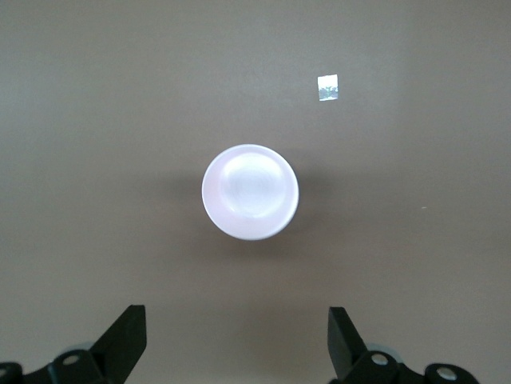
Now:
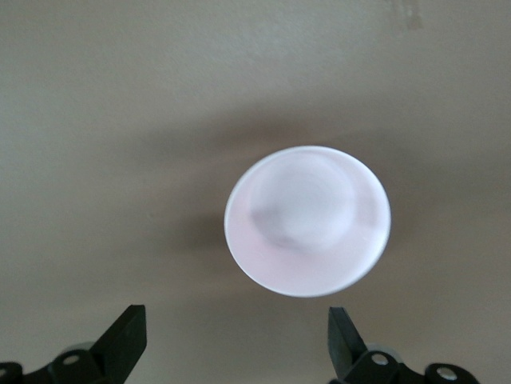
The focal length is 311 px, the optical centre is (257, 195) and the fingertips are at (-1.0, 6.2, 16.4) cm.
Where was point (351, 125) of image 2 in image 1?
[290, 144]
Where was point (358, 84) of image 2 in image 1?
[298, 121]
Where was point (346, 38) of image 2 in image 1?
[295, 94]
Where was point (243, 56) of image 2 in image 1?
[236, 91]
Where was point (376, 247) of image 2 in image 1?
[290, 211]
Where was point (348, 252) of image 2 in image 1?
[275, 217]
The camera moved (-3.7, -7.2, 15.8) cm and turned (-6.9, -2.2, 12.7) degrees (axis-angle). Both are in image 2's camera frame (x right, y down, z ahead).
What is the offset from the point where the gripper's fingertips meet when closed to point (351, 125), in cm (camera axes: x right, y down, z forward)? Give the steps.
Match in image 1: (290, 144)
Lens distortion: small
Corrected for the turn = (290, 144) rotated by (6.9, 2.2, -12.7) degrees = (287, 97)
Shift in x = 287 − 351 = -64 px
Pixels from centre = 287 − 257 = 30 px
Depth = (focal length × move right − pixels from centre × move ahead) / shift = (311 × (-3.7) − 30 × 15.8) / (-64) = (-1150.7 − 474) / (-64) = -1624.7 / (-64) = 25.4 cm
Right of the camera = (x − centre x) × depth / focal length = (351 − 257) × 25.4 / 311 = 7.7 cm
Down from the camera = (y − centre y) × depth / focal length = (125 − 195) × 25.4 / 311 = -5.7 cm
Offset = (right, down, depth) − fingertips = (7.7, -5.7, 25.4) − (-1.0, 6.2, 16.4) = (8.7, -11.9, 9.0) cm
Between the fingers? no
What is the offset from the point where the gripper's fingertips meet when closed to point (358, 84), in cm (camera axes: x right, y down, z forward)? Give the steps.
Match in image 1: (298, 121)
Lens distortion: small
Corrected for the turn = (298, 121) rotated by (6.9, 2.2, -12.7) degrees = (290, 71)
Shift in x = 290 − 358 = -68 px
Pixels from centre = 290 − 257 = 33 px
Depth = (focal length × move right − pixels from centre × move ahead) / shift = (311 × (-3.7) − 33 × 15.8) / (-68) = (-1150.7 − 521.4) / (-68) = -1672.1 / (-68) = 24.6 cm
Right of the camera ≈ 8.1 cm
Down from the camera ≈ -8.9 cm
Offset = (right, down, depth) − fingertips = (8.1, -8.9, 24.6) − (-1.0, 6.2, 16.4) = (9.1, -15.1, 8.2) cm
Between the fingers? no
